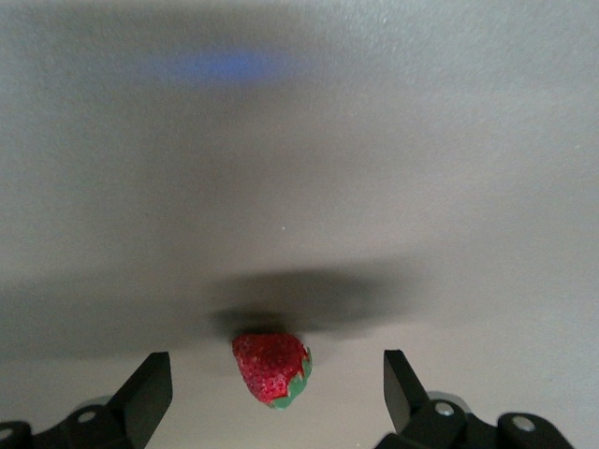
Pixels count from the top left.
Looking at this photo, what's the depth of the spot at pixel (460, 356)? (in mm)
194 mm

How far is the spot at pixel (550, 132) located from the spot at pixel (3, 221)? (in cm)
21.1 cm

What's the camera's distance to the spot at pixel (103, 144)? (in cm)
12.6 cm

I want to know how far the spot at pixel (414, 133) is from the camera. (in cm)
13.3 cm

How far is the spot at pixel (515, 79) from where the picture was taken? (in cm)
12.7 cm

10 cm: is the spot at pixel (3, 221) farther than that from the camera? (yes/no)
Yes

